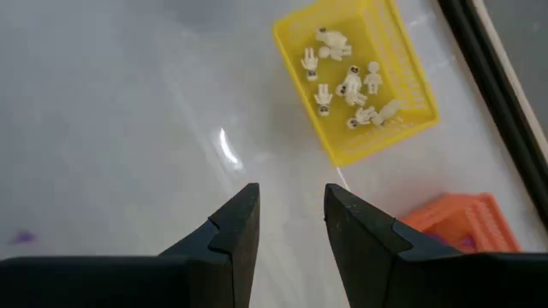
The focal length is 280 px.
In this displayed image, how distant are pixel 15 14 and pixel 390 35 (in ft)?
1.37

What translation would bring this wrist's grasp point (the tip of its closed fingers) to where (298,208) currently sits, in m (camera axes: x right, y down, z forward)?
(0.020, 0.048, 0.231)

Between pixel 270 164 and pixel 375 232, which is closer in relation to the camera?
pixel 375 232

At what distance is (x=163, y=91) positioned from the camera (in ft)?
1.07

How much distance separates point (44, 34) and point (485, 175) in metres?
0.54

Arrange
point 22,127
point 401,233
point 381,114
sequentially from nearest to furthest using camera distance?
1. point 401,233
2. point 381,114
3. point 22,127

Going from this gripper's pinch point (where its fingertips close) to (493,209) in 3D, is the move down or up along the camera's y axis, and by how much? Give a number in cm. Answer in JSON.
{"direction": "down", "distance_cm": 3.7}

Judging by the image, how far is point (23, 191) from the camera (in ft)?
1.13

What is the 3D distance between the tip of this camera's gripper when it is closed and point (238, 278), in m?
0.05

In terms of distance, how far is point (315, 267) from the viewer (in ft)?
1.15

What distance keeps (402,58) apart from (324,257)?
243 millimetres

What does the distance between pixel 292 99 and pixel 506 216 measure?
29.5 centimetres

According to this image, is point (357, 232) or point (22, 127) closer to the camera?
point (357, 232)

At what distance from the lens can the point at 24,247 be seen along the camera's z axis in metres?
0.35

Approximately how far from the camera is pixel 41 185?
1.127 ft

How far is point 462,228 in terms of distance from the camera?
1.091ft

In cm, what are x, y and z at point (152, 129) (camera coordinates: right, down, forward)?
(-14.3, -2.8, 33.1)

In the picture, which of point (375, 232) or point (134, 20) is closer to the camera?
point (375, 232)

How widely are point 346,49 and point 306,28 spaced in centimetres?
4.9

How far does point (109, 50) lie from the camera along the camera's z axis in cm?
32.0

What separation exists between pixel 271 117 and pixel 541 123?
308 mm

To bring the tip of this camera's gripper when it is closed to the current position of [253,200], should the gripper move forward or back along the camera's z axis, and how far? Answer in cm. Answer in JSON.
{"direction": "back", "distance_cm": 2.0}

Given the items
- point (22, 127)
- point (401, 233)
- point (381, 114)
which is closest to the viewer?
point (401, 233)

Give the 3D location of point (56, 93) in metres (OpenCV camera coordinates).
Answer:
(-0.257, -0.071, 0.328)

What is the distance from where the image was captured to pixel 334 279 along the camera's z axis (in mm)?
351

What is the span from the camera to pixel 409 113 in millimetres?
296

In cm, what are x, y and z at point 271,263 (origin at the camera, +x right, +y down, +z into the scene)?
(-0.3, 13.9, 35.0)
